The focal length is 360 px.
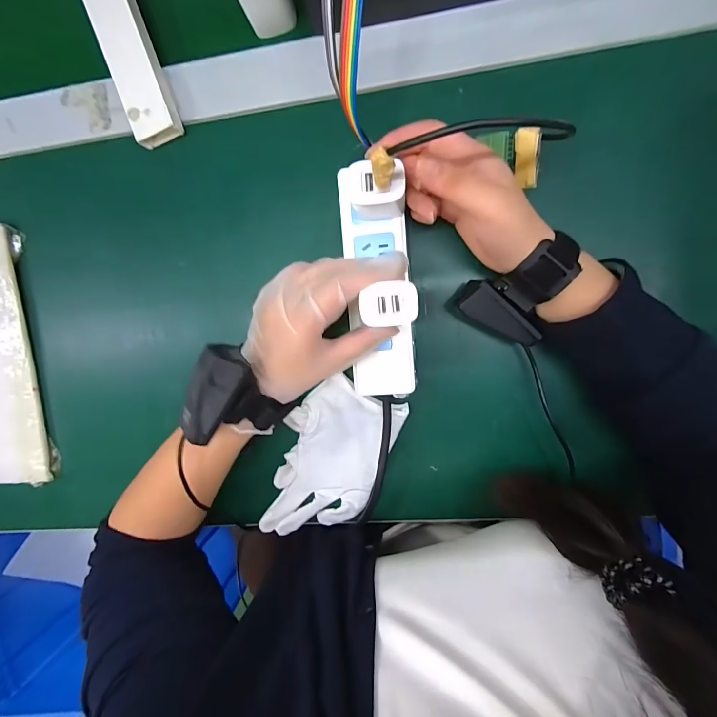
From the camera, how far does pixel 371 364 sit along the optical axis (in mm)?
319

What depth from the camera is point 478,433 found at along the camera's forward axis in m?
0.34

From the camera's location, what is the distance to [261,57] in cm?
36.4

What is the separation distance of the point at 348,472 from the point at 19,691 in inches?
33.85

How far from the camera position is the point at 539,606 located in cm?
22.2

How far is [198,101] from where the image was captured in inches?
13.71

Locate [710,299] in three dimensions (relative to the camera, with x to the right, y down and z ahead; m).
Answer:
(0.334, -0.056, 0.345)

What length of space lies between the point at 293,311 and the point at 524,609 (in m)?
0.24

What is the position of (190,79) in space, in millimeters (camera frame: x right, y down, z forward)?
(-159, -264, 345)

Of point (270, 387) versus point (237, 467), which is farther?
point (237, 467)

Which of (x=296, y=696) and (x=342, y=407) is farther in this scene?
(x=342, y=407)

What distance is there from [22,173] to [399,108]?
0.37 meters

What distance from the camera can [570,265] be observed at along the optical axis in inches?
10.08

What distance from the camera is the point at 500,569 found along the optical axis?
25.8 cm

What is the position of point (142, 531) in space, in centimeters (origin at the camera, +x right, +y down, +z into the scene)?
(-18.1, 14.5, 30.4)

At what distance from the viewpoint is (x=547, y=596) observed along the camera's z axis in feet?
0.74

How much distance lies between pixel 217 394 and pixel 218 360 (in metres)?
0.03

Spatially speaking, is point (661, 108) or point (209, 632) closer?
point (209, 632)

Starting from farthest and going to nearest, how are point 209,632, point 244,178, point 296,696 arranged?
1. point 244,178
2. point 209,632
3. point 296,696

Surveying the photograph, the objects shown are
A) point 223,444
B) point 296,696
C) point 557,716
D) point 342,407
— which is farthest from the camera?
point 342,407

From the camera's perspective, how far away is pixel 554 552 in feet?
0.84

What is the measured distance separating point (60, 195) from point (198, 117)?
0.16m

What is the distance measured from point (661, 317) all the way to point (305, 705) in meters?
0.34
